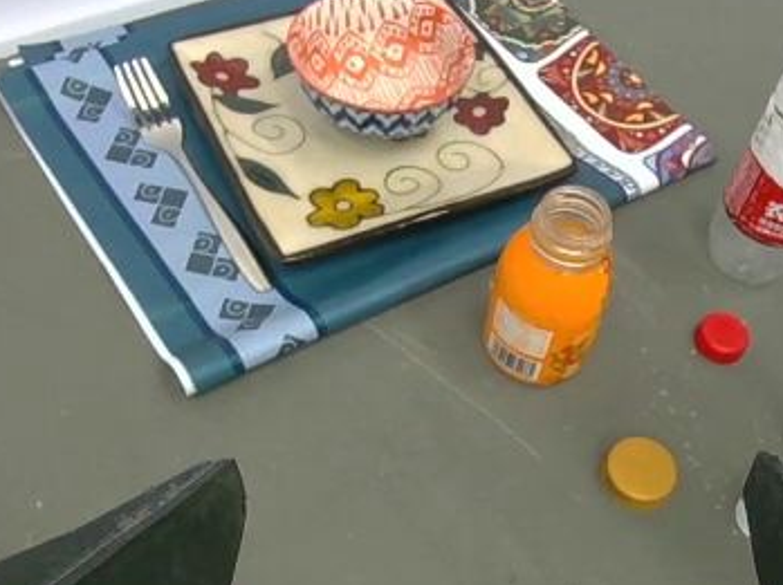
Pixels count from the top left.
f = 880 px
> Given the location of the short orange bottle seen at 555,265, what camera-frame translation (left/right, up/down, forward/back) would bring the fork seen at 142,86 to it?
Right 262 millimeters, then down 136 millimeters, then back 146 millimeters
> Is the short orange bottle narrow enough for the jaws at an opening of 90 millimeters? Answer yes or no.
Yes
